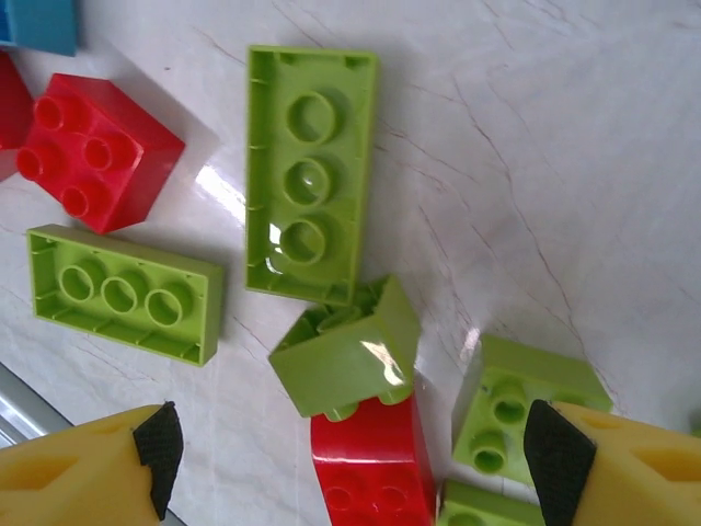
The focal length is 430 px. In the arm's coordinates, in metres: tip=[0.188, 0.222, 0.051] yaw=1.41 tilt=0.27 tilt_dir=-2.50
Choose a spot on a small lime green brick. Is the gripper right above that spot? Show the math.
Small lime green brick: at (342, 356)
Where the gripper would land: (362, 393)
Offset right in the image: about -0.005 m
Offset up in the image: about 0.009 m
Image right, in the arm's axes = (cos(yaw), sin(yaw)) = (cos(1.41), sin(1.41)) = (0.160, 0.987)
Image up, in the arm's axes = (-sin(yaw), cos(yaw)) = (-0.987, 0.160)
Move = offset right * image right + offset up * image up = -0.005 * (0.160, 0.987) + 0.009 * (-0.987, 0.160) = (-0.010, -0.003) m
New position = tip + move = (0.188, 0.222) + (-0.010, -0.003) = (0.178, 0.219) m
Distance to move = sqrt((-0.010)^2 + (-0.003)^2) = 0.010 m
Lined up (within 0.02 m)? 0.010 < 0.02, so yes
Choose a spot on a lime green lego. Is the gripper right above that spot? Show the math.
Lime green lego: at (139, 296)
Where the gripper would land: (362, 393)
Offset right in the image: about -0.074 m
Offset up in the image: about 0.014 m
Image right, in the arm's axes = (cos(yaw), sin(yaw)) = (cos(1.41), sin(1.41)) = (0.160, 0.987)
Image up, in the arm's axes = (-sin(yaw), cos(yaw)) = (-0.987, 0.160)
Move = offset right * image right + offset up * image up = -0.074 * (0.160, 0.987) + 0.014 * (-0.987, 0.160) = (-0.026, -0.071) m
New position = tip + move = (0.188, 0.222) + (-0.026, -0.071) = (0.162, 0.151) m
Distance to move = sqrt((-0.026)^2 + (-0.071)^2) = 0.076 m
Lined up (within 0.02 m)? 0.076 >= 0.02, so no
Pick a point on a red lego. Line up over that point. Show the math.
Red lego: at (95, 150)
Where the gripper would land: (362, 393)
Offset right in the image: about -0.072 m
Offset up in the image: about 0.059 m
Image right, in the arm's axes = (cos(yaw), sin(yaw)) = (cos(1.41), sin(1.41)) = (0.160, 0.987)
Image up, in the arm's axes = (-sin(yaw), cos(yaw)) = (-0.987, 0.160)
Move = offset right * image right + offset up * image up = -0.072 * (0.160, 0.987) + 0.059 * (-0.987, 0.160) = (-0.070, -0.062) m
New position = tip + move = (0.188, 0.222) + (-0.070, -0.062) = (0.118, 0.160) m
Distance to move = sqrt((-0.070)^2 + (-0.062)^2) = 0.094 m
Lined up before the move (within 0.02 m)? 0.094 >= 0.02, so no
